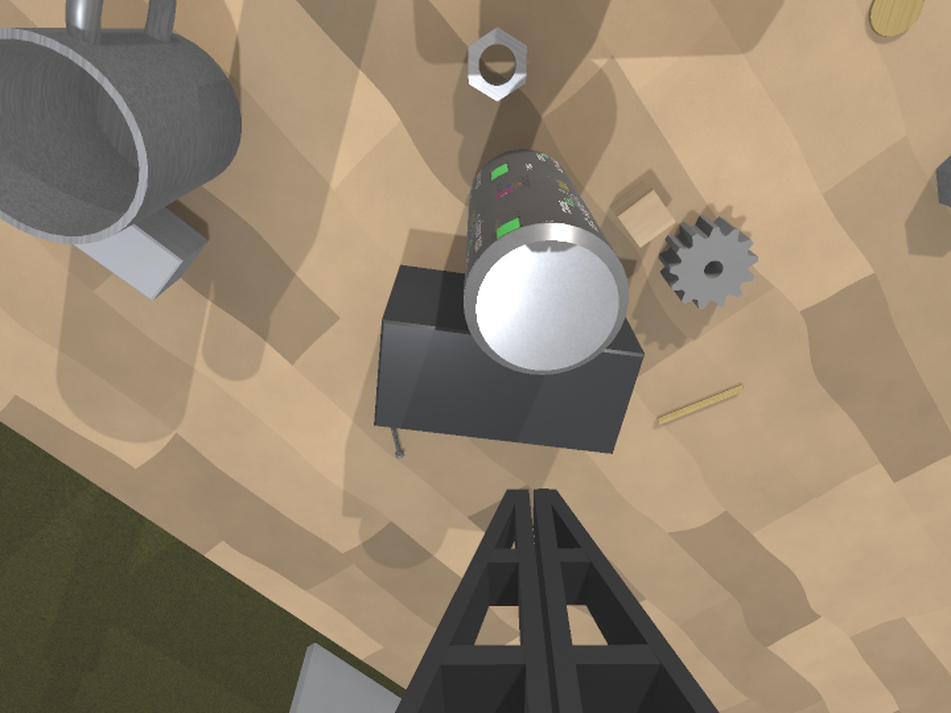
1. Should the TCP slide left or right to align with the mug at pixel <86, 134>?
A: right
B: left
B
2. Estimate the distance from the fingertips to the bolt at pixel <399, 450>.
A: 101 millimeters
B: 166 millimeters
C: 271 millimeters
C
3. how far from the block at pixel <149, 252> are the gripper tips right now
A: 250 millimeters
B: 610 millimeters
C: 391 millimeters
A
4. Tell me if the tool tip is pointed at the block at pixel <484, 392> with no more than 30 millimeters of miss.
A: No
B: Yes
A
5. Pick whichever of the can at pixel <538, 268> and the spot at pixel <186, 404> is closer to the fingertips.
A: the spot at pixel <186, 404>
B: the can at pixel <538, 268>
B
